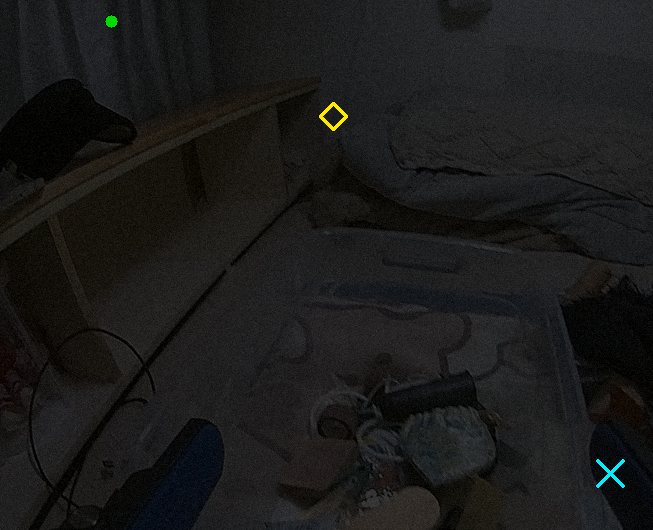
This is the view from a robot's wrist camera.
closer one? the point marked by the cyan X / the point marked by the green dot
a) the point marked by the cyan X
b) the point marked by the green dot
a)
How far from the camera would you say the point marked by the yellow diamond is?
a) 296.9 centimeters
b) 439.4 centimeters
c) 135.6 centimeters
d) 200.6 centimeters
c)
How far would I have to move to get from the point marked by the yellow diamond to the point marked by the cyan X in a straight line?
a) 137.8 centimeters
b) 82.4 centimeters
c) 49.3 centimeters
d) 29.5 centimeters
a)
